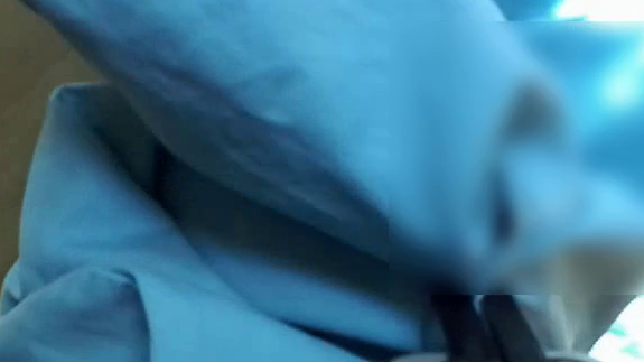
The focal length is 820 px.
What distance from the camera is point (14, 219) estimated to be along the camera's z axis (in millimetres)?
290

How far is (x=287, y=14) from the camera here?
0.15m

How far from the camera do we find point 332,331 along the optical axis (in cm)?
17.6

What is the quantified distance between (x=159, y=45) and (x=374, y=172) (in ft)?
0.15

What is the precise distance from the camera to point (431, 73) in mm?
152

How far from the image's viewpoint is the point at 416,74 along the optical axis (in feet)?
0.50

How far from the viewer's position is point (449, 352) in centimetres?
14.1

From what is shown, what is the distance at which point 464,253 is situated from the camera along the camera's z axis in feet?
0.49

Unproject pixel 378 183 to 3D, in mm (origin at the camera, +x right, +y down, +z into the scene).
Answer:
(10, 1, 152)

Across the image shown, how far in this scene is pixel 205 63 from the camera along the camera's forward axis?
152 millimetres

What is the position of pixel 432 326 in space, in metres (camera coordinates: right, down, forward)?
(0.022, 0.028, 0.158)

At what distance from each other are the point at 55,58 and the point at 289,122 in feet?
0.50

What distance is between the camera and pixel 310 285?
0.18m

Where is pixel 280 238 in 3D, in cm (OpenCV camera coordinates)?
(-0.9, 1.3, 18.4)
